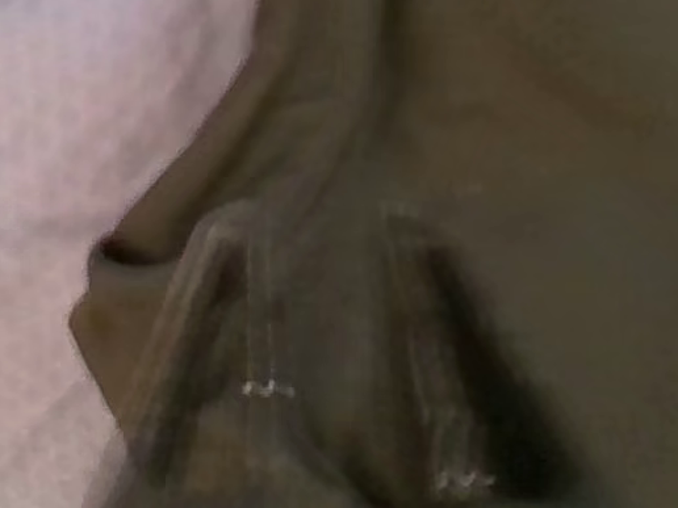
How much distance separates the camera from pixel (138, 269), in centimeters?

17.4

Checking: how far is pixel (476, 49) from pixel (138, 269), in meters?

0.081

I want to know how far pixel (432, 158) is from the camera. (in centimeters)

17.0

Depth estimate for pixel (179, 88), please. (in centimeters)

19.0

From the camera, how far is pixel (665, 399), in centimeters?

16.6

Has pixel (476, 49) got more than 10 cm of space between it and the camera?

Yep

